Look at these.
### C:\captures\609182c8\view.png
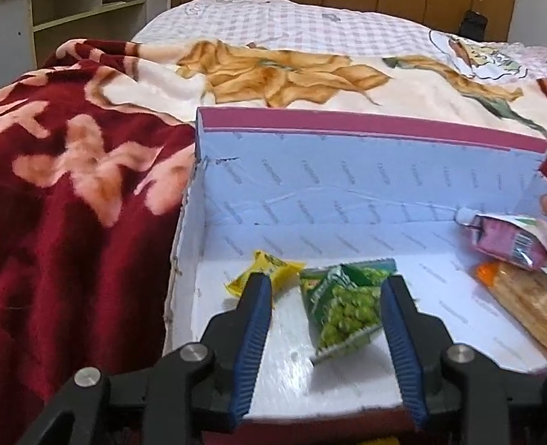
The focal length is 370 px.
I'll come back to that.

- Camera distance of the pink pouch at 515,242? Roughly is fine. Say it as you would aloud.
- Twenty centimetres.
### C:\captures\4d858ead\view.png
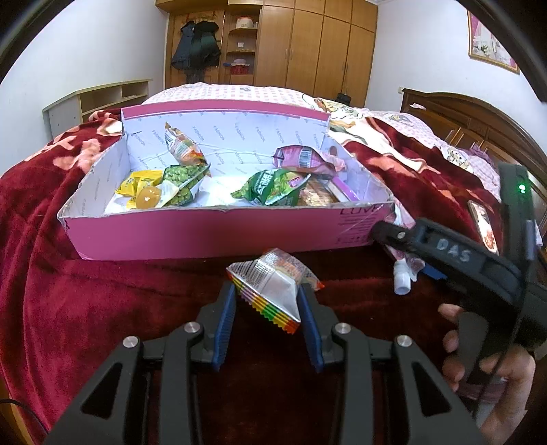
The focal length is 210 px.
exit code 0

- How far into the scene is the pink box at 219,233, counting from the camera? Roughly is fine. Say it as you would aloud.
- Thirteen centimetres.
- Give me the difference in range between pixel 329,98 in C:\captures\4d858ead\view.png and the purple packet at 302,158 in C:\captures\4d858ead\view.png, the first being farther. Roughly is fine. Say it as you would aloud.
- Two hundred seventeen centimetres.
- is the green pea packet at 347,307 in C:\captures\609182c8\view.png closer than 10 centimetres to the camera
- No.
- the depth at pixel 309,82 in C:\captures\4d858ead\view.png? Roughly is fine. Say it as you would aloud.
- Two hundred twenty-one centimetres.
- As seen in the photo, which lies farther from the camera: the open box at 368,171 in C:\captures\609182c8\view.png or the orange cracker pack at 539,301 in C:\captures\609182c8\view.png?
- The open box.
